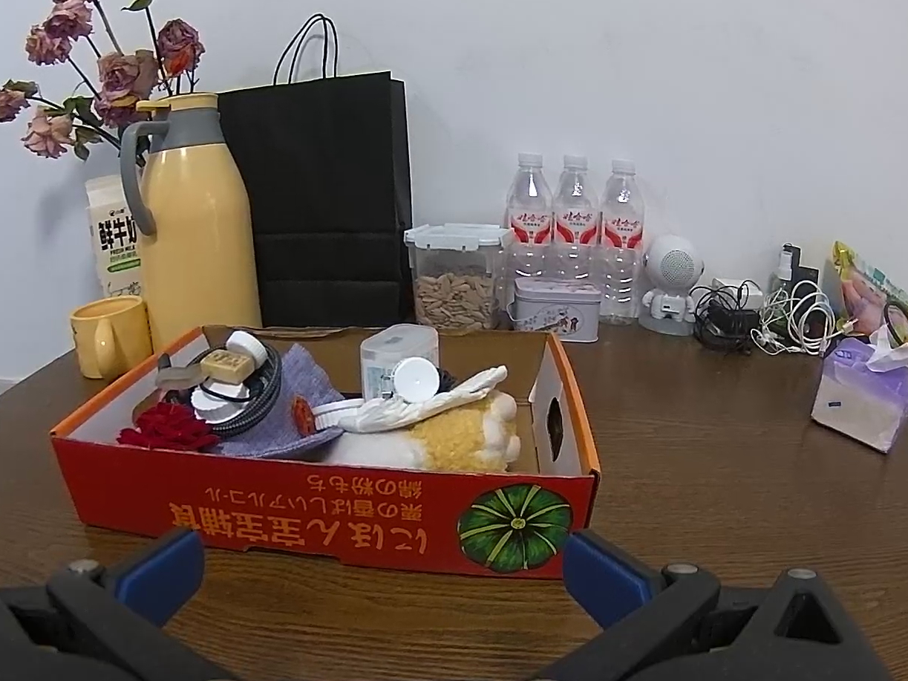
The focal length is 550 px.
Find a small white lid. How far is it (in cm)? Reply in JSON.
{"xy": [414, 377], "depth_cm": 32.6}
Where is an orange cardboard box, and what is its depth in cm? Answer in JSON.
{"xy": [501, 524], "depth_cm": 26.7}
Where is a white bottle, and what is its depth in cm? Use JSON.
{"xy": [530, 206], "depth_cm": 66.3}
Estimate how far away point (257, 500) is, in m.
0.287
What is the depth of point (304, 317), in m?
0.706
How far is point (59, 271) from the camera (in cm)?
87.9
